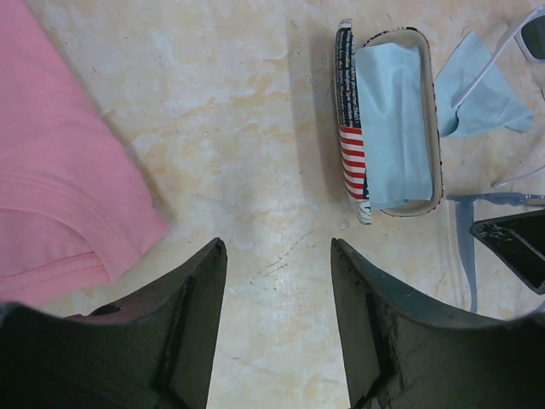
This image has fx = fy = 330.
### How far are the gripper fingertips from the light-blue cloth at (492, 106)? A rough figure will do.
34 cm away.

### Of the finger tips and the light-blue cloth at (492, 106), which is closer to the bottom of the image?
The finger tips are nearer the bottom of the image than the light-blue cloth at (492, 106).

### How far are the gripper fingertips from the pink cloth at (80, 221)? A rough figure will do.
13 cm away.

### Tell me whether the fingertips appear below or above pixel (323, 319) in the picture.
The fingertips appear above pixel (323, 319) in the picture.

